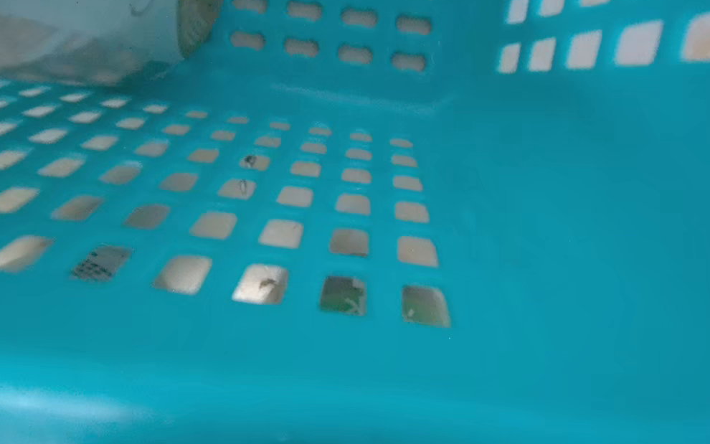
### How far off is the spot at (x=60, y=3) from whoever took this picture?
0.072 m or so.

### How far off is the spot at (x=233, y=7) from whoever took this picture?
0.135 m or so.

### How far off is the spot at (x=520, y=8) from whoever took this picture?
0.123 m or so.

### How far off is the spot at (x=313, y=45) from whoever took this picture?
0.139 m or so.

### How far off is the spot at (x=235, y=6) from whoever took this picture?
0.135 m or so.

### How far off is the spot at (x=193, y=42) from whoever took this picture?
0.129 m or so.

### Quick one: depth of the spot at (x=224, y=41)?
I'd estimate 0.138 m.

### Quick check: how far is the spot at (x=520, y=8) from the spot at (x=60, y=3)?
0.102 m

